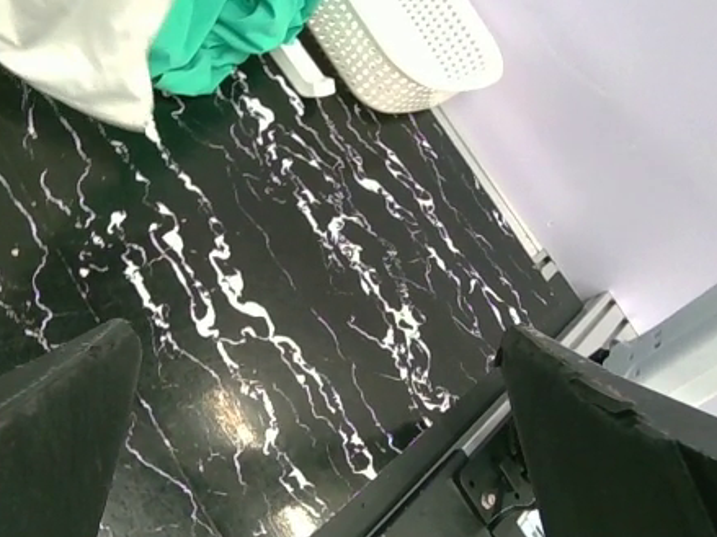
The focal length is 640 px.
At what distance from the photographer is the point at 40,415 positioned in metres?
0.097

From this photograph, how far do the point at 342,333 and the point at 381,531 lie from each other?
0.553ft

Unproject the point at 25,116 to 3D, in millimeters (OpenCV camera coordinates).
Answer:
(-264, -120, 487)

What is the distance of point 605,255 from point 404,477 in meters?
0.468

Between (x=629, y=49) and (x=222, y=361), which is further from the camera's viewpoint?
(x=629, y=49)

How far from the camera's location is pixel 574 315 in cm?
81.7

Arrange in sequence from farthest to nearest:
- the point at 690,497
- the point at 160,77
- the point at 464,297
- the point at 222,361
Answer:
the point at 464,297 > the point at 160,77 > the point at 222,361 > the point at 690,497

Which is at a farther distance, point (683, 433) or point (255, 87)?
point (255, 87)

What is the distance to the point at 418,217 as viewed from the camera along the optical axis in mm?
711

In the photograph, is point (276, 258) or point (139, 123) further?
point (276, 258)

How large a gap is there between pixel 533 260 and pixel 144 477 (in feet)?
1.797

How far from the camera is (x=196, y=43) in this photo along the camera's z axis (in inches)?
22.80

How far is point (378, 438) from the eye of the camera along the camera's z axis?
555 millimetres

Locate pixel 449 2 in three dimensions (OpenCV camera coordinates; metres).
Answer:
(0.121, -0.352, 0.836)

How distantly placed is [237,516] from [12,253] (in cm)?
24.7

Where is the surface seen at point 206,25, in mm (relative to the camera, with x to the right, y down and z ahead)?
(-143, -229, 585)

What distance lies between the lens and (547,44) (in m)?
0.804

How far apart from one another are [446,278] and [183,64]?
0.346 meters

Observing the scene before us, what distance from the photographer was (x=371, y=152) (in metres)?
0.712

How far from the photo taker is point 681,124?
74.7 centimetres

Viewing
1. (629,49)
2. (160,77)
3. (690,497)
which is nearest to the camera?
(690,497)

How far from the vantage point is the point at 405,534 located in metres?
0.529

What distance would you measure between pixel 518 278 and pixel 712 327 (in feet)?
1.102
